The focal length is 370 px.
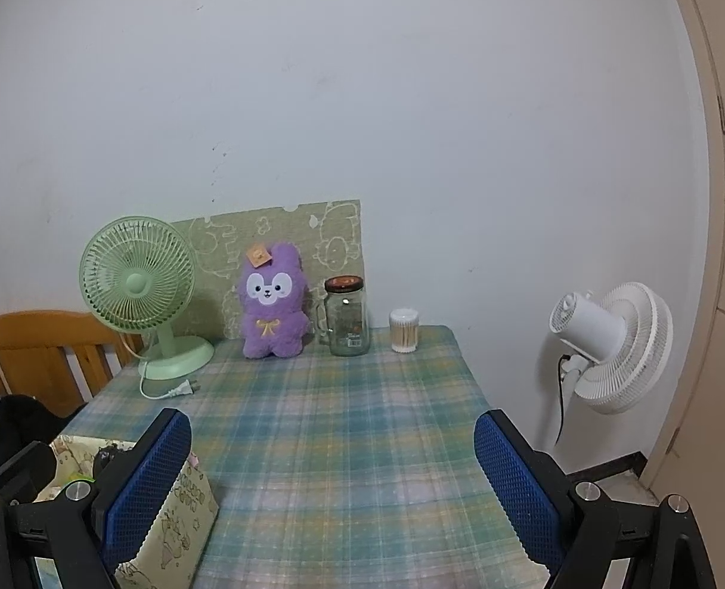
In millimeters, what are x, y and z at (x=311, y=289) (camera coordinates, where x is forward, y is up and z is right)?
(769, 11, -107)

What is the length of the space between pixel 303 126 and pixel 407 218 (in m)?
0.279

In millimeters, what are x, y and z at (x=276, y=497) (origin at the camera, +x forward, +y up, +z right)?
(362, -229, -94)

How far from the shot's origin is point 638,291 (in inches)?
24.21

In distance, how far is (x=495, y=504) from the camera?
1.081 feet

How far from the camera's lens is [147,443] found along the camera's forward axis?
0.268 feet

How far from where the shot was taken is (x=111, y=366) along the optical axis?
799 millimetres

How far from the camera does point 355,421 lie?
49.6 centimetres

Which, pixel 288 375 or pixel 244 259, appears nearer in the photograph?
pixel 288 375

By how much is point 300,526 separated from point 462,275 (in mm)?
598

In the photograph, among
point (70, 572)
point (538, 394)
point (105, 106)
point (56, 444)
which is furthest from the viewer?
point (538, 394)

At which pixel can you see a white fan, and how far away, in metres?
(609, 348), 0.615 metres

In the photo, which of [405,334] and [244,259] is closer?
[405,334]

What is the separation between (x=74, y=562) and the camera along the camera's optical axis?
0.122ft

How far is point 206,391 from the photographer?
58.3 centimetres

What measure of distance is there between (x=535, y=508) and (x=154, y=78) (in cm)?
88.5

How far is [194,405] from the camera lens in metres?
0.543

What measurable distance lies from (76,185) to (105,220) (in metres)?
0.129
